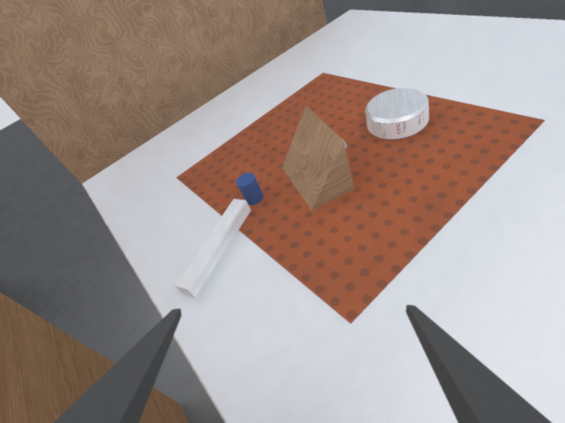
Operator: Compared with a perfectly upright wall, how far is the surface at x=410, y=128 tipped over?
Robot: approximately 0°
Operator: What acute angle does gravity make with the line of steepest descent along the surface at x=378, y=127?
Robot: approximately 0°
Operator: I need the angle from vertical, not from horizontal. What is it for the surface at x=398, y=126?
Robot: approximately 1°
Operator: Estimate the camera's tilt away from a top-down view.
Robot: approximately 47°
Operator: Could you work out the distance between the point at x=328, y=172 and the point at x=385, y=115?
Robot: approximately 5 in
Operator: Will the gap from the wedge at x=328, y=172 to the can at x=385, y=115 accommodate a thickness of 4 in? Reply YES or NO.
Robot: NO
